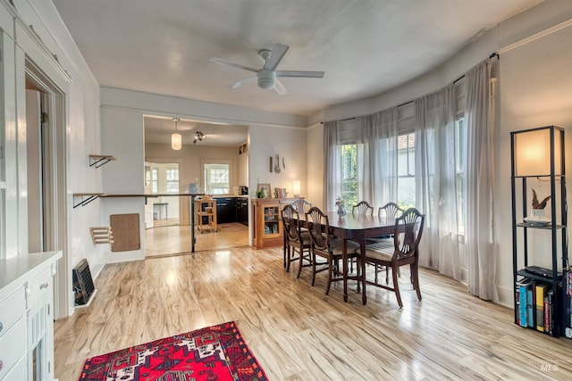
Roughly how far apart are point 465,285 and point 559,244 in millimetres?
1145

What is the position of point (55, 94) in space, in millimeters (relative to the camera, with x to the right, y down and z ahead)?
(-2216, -929, 2498)

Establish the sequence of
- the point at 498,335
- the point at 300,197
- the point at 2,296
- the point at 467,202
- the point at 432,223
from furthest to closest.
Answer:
the point at 300,197 > the point at 432,223 > the point at 467,202 > the point at 498,335 > the point at 2,296

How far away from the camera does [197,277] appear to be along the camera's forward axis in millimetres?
3637

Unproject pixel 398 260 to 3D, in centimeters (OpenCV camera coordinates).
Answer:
(118, 74, 272)

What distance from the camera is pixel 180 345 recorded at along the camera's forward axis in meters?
2.05

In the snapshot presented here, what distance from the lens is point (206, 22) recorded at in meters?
2.56

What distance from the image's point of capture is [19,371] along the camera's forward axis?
3.74 feet

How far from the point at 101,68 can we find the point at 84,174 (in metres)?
1.51

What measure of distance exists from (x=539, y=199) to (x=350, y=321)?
206 centimetres

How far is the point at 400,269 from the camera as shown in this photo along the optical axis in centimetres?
386

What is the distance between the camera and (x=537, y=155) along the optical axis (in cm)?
221

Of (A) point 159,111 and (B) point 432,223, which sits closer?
(B) point 432,223

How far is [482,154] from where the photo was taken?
111 inches

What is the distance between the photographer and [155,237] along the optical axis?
256 inches

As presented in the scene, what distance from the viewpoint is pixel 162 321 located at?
2.44 meters

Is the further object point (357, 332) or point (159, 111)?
point (159, 111)

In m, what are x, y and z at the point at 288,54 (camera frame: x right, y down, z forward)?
(0.03, -1.69, 3.22)

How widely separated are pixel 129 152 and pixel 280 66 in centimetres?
295

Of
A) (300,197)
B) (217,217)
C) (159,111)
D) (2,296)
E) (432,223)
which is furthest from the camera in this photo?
(217,217)

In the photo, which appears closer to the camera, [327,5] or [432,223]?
[327,5]

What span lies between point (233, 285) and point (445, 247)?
290 cm

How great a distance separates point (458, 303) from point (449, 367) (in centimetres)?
115
